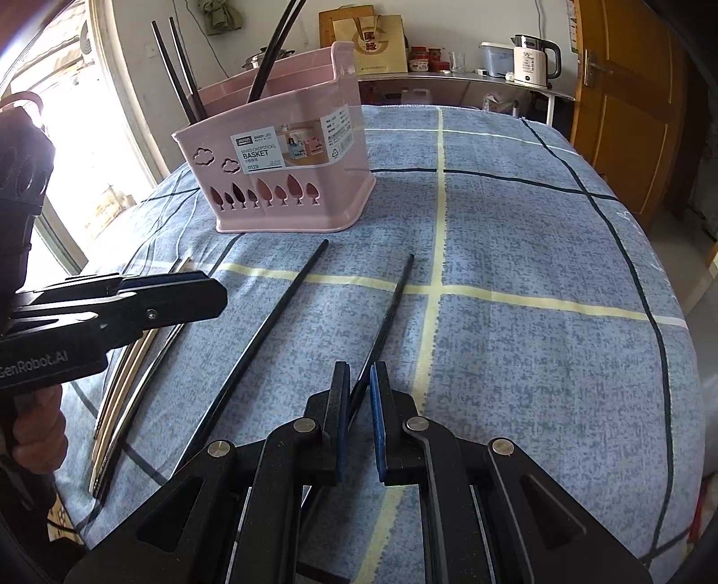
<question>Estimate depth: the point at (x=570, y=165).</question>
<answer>around 23.3 cm</answer>
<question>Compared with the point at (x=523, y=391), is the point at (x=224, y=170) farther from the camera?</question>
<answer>yes</answer>
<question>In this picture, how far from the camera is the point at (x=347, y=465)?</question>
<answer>around 10.2 cm</answer>
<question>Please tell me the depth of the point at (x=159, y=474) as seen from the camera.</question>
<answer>around 10.3 cm</answer>
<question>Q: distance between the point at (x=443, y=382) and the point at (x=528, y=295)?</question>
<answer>around 7.5 cm</answer>
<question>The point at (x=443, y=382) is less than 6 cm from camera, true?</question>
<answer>no</answer>
